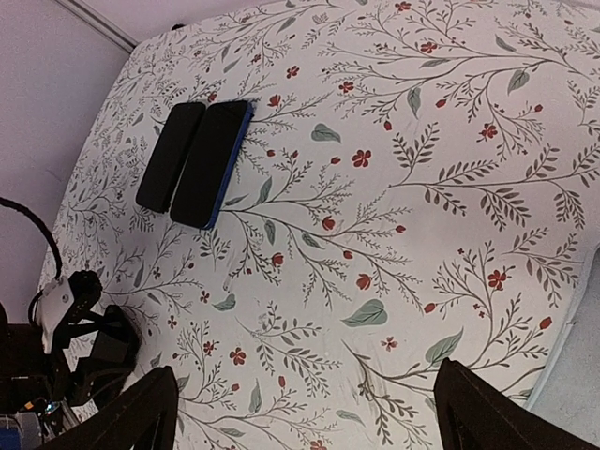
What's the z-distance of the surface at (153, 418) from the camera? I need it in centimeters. Roughly 8.1 centimeters.
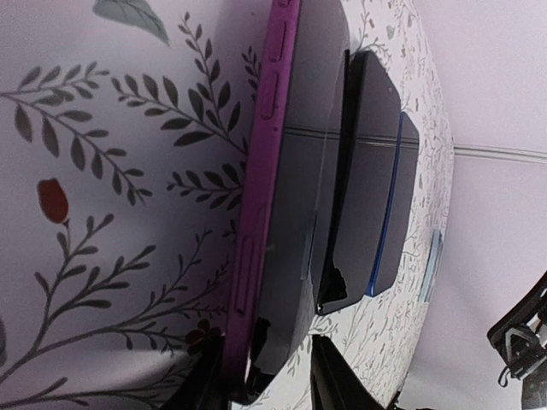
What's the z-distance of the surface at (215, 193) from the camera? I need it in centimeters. Roughly 8.5 centimeters.
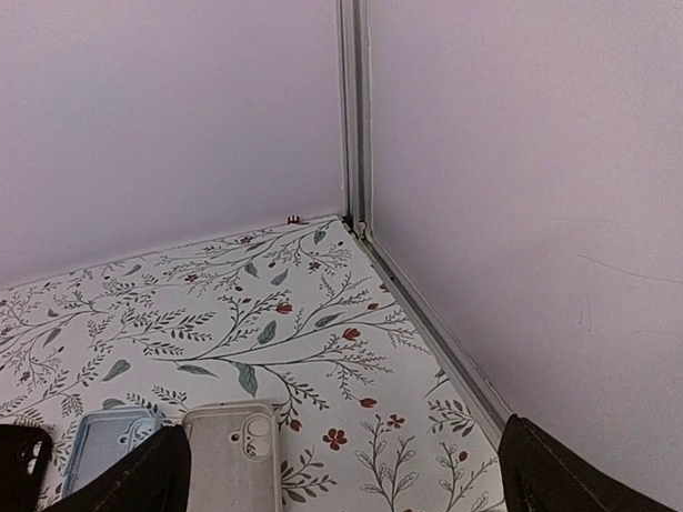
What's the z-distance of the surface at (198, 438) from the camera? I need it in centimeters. Roughly 24.0 centimeters.
